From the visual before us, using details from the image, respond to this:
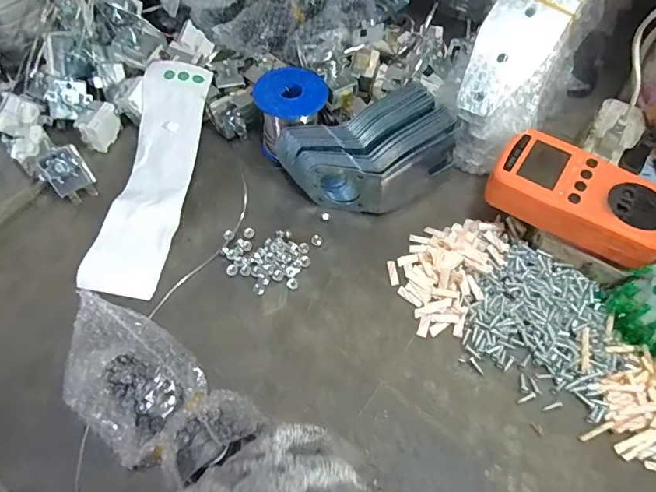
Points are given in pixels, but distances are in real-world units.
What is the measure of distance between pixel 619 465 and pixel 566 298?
115 millimetres

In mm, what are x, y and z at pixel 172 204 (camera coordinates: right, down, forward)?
(-130, -35, 379)

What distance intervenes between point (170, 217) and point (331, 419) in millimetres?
207

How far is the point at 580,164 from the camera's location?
1.104 ft

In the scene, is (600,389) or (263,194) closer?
(600,389)

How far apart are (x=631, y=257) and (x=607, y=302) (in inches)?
1.57

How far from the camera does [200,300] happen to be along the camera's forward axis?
1.142 ft

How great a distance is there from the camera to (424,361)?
32.6cm

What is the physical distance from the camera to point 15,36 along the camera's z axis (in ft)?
1.379

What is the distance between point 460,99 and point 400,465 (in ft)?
0.925

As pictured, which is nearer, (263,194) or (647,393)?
(647,393)

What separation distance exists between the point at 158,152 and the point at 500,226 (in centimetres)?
30.4

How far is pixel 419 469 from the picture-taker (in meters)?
0.291

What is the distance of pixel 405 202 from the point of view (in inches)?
15.61

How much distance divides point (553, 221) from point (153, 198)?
1.045ft

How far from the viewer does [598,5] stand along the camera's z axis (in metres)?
0.385

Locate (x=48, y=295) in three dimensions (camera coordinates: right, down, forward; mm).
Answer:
(-212, 37, 344)

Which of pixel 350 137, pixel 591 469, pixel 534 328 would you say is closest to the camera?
pixel 591 469

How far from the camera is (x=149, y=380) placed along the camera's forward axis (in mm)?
264

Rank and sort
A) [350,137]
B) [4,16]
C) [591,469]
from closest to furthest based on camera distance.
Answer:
[591,469] → [350,137] → [4,16]

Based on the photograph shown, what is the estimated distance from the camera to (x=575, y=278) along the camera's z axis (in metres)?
0.349

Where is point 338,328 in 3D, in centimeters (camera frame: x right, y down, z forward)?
(0.8, 6.2, 34.1)

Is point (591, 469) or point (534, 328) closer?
point (591, 469)
